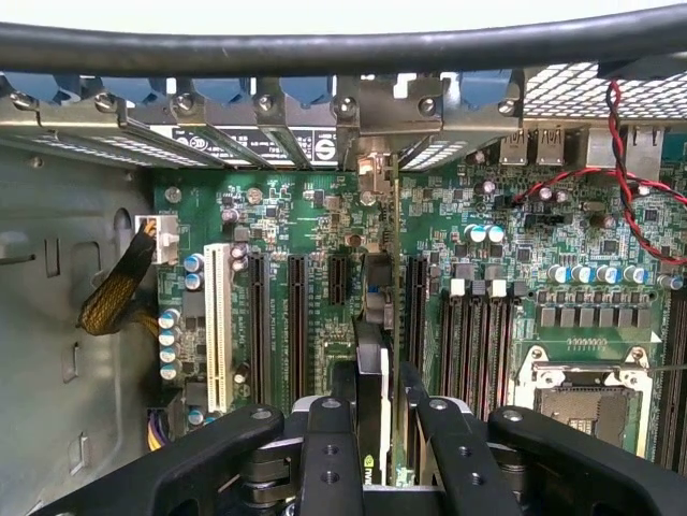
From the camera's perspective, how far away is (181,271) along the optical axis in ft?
0.725

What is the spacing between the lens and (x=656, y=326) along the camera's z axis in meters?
0.227

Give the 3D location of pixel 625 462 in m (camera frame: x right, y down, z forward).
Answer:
(0.056, 0.039, 0.082)

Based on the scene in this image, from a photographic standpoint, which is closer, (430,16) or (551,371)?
(430,16)

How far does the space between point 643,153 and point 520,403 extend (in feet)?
0.452

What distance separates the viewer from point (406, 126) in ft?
0.354

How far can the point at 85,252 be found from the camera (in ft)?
0.569

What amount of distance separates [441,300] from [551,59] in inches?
6.54

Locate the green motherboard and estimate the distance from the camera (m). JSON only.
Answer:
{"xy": [268, 215], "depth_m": 0.218}

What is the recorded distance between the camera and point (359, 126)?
0.356ft

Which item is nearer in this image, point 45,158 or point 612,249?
point 45,158

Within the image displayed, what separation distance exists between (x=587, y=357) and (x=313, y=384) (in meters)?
0.150

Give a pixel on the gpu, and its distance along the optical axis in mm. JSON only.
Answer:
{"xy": [370, 348], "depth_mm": 150}

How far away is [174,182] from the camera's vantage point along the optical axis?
217 mm

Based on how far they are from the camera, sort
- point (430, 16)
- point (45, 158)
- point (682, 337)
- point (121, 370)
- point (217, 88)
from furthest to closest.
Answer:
1. point (682, 337)
2. point (121, 370)
3. point (45, 158)
4. point (217, 88)
5. point (430, 16)

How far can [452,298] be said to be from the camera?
0.219 m

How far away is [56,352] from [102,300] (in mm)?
27

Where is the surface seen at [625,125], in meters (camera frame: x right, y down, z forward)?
(0.125, -0.061, 0.184)

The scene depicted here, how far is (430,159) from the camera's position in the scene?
15.7cm
